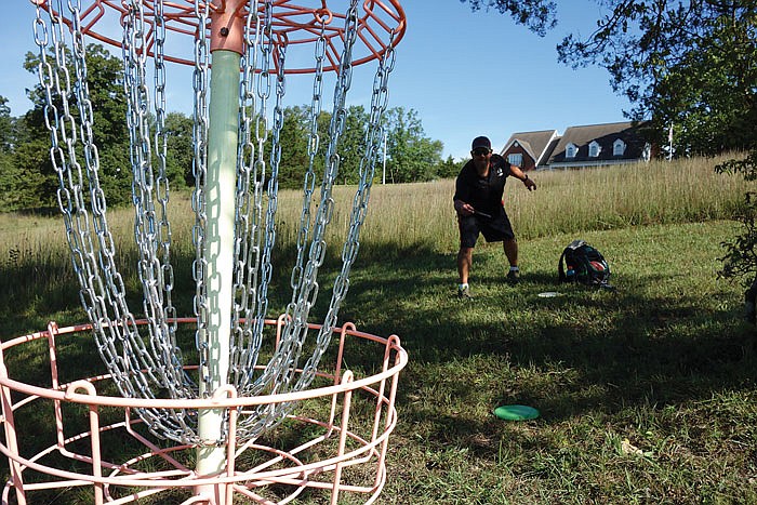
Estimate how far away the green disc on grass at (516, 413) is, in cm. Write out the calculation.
Endpoints: (493, 413), (539, 413)
Physical size ~ 24.7 cm
Apparent size = 539 - 493 = 46 px
Focal length ~ 540 px
Distance from the camera = focal length * physical size / apparent size = 540 * 24.7 / 46 = 290.0 cm
